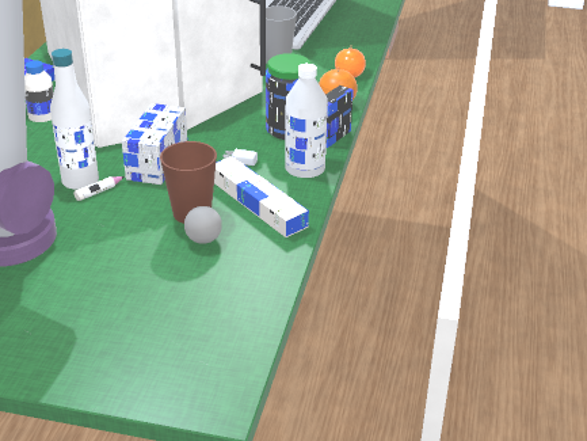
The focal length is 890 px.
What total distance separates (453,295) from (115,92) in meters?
0.848

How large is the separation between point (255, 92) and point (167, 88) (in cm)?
22.3

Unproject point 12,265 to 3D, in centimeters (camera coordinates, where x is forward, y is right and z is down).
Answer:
(131.2, -40.8, 6.5)

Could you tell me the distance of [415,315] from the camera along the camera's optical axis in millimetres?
2142

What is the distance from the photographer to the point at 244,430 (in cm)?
106.7

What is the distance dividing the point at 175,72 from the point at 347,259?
90.4 cm

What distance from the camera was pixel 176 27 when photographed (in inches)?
59.54

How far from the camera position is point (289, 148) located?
1.491m

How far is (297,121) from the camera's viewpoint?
4.752ft

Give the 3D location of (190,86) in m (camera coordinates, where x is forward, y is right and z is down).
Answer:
(1.588, -0.184, -0.240)

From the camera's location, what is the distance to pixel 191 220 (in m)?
1.327

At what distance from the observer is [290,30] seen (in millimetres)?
1805

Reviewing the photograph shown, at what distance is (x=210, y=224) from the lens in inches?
52.19

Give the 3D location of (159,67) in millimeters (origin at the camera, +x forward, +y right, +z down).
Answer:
(1542, -232, -265)

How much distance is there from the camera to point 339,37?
77.64 inches
